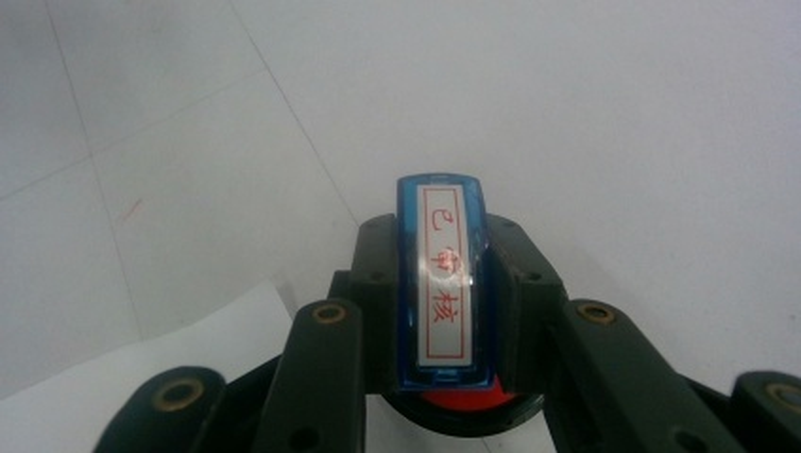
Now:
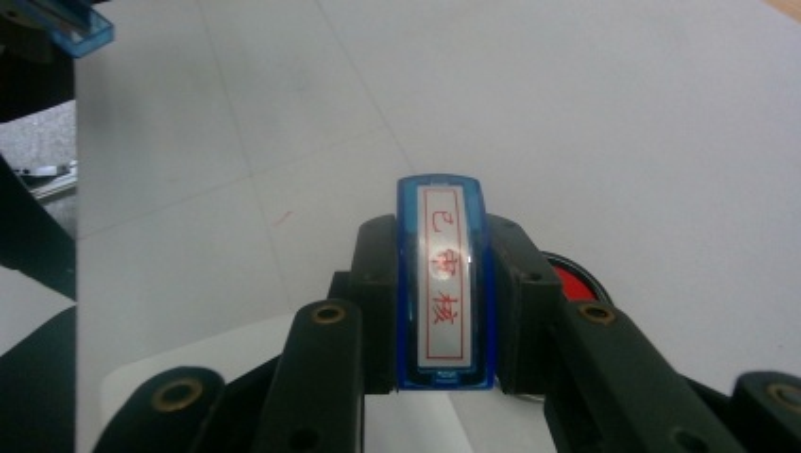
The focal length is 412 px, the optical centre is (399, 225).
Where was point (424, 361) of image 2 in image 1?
moved
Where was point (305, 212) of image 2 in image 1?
[159, 198]
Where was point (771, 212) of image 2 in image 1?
[776, 129]
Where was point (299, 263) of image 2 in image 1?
[151, 269]
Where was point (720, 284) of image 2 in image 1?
[710, 237]
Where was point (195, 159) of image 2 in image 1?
[17, 141]
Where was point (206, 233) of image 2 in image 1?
[31, 241]
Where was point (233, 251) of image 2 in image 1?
[65, 263]
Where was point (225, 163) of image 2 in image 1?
[57, 142]
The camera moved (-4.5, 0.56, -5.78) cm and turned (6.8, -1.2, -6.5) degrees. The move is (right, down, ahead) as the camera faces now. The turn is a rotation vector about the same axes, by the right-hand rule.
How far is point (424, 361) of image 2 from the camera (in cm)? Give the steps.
Same point in image 1: it moved, so can't triangulate
Estimated depth ≈ 8.1 cm
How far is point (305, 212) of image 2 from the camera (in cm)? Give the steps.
Same point in image 1: (159, 198)
Lens distortion: small
Corrected for the turn = (159, 198) rotated by (-6.8, 1.2, 6.5) degrees = (173, 221)
Disparity in x = 173 - 305 = -132 px
Pixels from centre = 173 - 399 = -226 px
Depth = (focal length * move right - pixels from centre * move ahead) / disparity = (412 * (-4.5) - (-226) * (-5.78)) / (-132) = (-1854 - 1306.28) / (-132) = -3160.28 / (-132) = 23.9 cm
